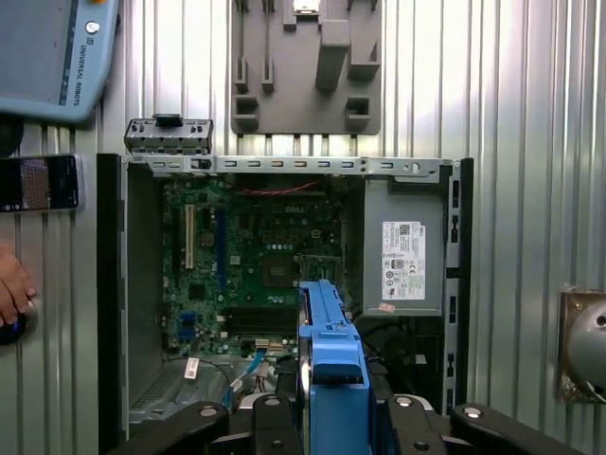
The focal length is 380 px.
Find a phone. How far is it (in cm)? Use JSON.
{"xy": [36, 184], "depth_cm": 51.3}
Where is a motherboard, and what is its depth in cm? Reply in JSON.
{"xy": [240, 244], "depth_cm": 50.9}
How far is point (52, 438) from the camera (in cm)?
53.8
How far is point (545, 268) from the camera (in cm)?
53.1
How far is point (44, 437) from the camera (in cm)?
53.8
